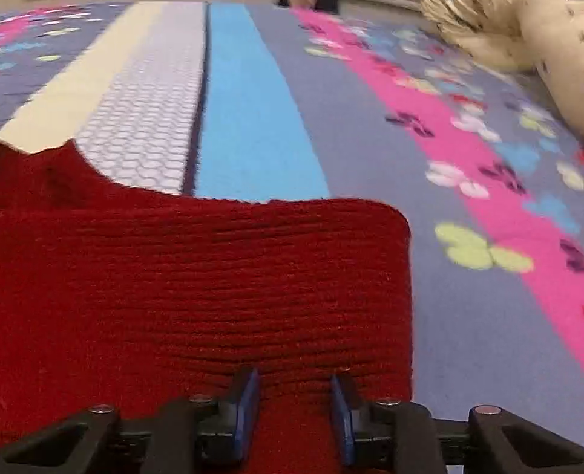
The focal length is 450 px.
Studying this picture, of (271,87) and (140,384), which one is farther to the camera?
(271,87)

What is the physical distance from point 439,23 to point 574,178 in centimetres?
80.8

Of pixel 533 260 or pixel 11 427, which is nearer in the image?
pixel 11 427

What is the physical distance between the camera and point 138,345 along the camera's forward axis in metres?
0.145

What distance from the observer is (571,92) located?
633 mm

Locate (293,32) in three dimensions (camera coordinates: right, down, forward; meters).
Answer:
(0.003, -0.440, 0.906)

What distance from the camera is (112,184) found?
257mm

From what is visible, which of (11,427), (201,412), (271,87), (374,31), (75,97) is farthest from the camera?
(374,31)

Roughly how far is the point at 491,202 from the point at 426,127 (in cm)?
16.7

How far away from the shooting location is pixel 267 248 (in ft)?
0.547

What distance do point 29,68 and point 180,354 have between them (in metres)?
0.612

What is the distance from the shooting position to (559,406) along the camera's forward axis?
0.653 ft

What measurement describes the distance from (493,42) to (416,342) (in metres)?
1.038

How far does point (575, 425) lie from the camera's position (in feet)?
0.620

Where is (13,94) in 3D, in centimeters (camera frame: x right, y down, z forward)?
(-34.0, -18.3, 46.3)

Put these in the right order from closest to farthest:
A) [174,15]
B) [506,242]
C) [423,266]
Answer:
1. [423,266]
2. [506,242]
3. [174,15]

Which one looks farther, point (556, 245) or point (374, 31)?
point (374, 31)

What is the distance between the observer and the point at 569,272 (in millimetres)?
311

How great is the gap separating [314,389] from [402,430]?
5.8 centimetres

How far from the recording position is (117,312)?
151 millimetres

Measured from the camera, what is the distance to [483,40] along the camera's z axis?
1010 mm

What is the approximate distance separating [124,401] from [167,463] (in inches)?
3.00

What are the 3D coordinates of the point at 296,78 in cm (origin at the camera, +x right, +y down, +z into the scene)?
(0.6, -21.9, 59.9)
